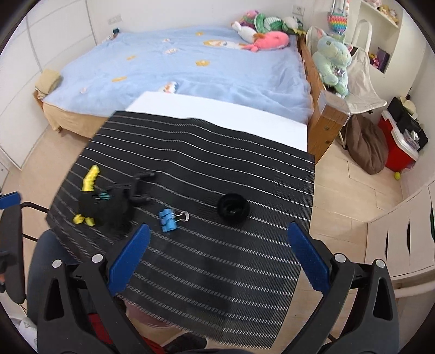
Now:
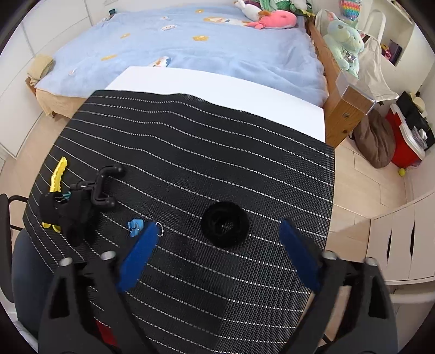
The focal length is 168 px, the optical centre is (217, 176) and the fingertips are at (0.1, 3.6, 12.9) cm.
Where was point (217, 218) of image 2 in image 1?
[227, 205]
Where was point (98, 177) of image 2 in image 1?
[134, 180]
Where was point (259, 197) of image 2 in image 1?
[258, 192]
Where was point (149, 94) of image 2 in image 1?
[167, 117]
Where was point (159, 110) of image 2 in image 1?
[178, 130]
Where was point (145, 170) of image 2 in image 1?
[171, 175]
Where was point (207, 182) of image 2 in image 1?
[219, 182]
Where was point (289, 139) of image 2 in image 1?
[278, 151]
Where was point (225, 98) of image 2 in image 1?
[228, 122]
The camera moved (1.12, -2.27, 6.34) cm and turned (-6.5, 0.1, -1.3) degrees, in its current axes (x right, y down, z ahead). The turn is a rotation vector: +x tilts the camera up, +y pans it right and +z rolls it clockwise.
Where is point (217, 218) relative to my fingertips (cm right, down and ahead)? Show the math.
Match in image 1: (227, 205)
Lens distortion: small
Corrected for the turn = (227, 205) rotated by (6.5, -0.1, 1.3) degrees = (226, 186)
Disparity in y = 186 − 218 = -32 px
Pixels from centre = 186 − 176 = 10 px
Depth = (focal length × move down − pixels from centre × move ahead) ÷ disparity = (168 × (-2.27) − 10 × 6.34) ÷ (-32) = (-381.36 − 63.4) ÷ (-32) = -444.76 ÷ (-32) = 13.9 cm
Right of the camera = (x − centre x) × depth ÷ focal length = (217 − 217) × 13.9 ÷ 168 = 0.0 cm
Down from the camera = (y − centre y) × depth ÷ focal length = (218 − 176) × 13.9 ÷ 168 = 3.5 cm
Offset = (right, down, depth) − fingertips = (0.0, 3.5, 13.9) − (0.1, 3.6, 12.9) = (-0.1, -0.1, 1.0) cm
Between the fingers? maybe
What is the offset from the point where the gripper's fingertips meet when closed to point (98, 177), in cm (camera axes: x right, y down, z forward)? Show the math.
Match in image 1: (134, 180)
Lens distortion: too large to triangulate
Depth by eye ≈ 14.7 cm
Right of the camera ≈ -12.7 cm
Down from the camera ≈ 0.1 cm
Offset = (right, down, depth) − fingertips = (-12.7, 0.1, 14.7) − (0.1, 3.6, 12.9) = (-12.8, -3.5, 1.8) cm
Between the fingers? no
